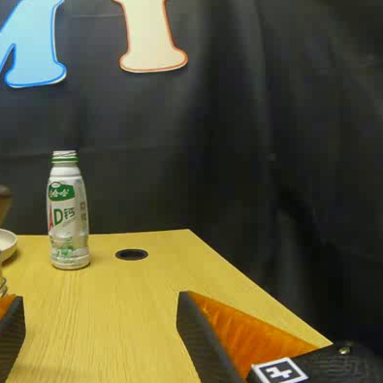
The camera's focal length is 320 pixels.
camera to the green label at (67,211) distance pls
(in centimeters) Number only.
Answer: 41
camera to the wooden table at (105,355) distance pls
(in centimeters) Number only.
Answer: 20
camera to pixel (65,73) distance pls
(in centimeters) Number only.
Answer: 62
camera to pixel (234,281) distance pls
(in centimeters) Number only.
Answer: 37
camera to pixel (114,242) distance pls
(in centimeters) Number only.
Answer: 55
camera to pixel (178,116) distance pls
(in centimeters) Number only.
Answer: 70
